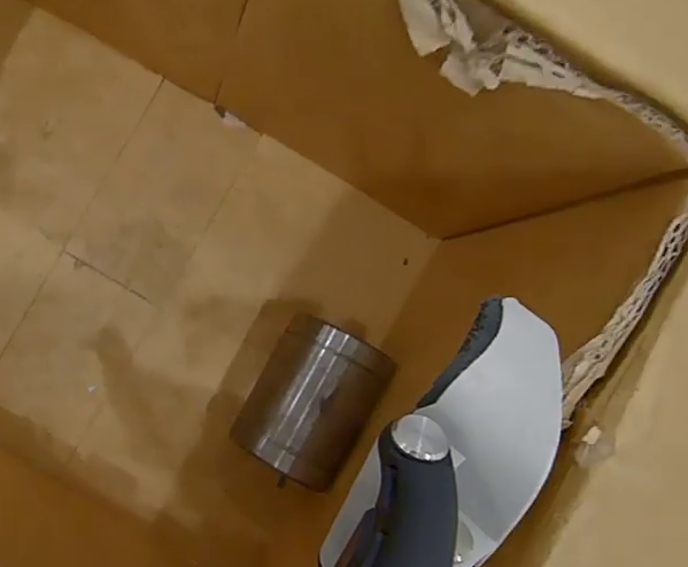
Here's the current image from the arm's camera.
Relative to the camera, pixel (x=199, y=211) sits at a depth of 28.8 centimetres.
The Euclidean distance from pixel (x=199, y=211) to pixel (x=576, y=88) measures 18.1 centimetres.
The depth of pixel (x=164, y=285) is 28.1 centimetres.
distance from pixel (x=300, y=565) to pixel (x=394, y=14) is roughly 22.3 centimetres
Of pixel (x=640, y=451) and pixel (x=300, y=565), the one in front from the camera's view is pixel (x=640, y=451).
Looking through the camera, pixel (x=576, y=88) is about 17.8 centimetres away.
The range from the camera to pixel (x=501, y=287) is 24.3 centimetres.
